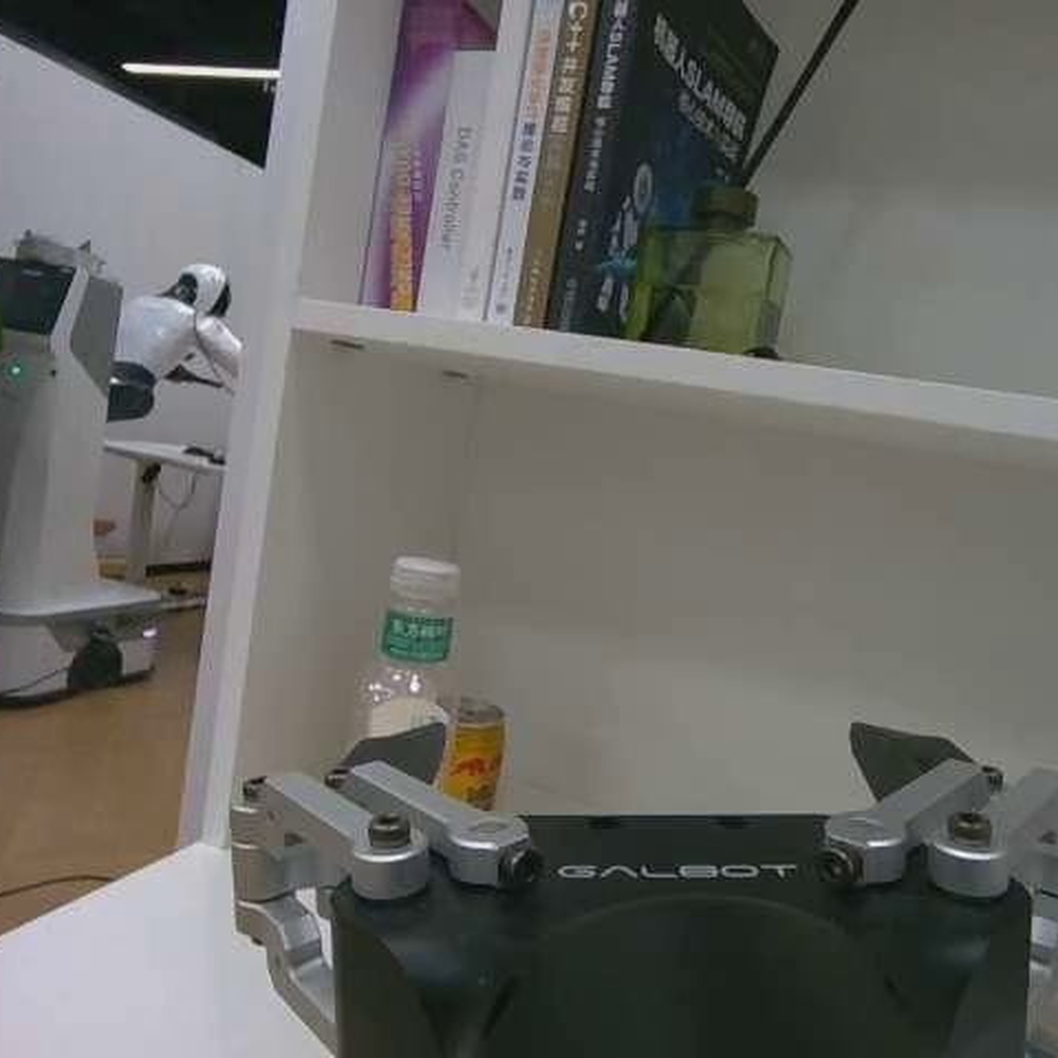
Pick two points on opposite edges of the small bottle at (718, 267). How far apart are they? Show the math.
Physical size ≈ 9.6 cm
Edges: (637, 255), (787, 278)
Size in the image = sqrt((787 - 637)^2 + (278 - 255)^2) = 152 px
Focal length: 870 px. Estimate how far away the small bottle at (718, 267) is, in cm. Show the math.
Distance = focal length * physical size / size in the image = 870 * 9.6 / 152 = 54.9 cm
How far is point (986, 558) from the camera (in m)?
0.60
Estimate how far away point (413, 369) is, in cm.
63.2
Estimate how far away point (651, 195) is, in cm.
53.9
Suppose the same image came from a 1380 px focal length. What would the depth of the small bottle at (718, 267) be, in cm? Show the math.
Distance = focal length * physical size / size in the image = 1380 * 9.6 / 152 = 87.2 cm
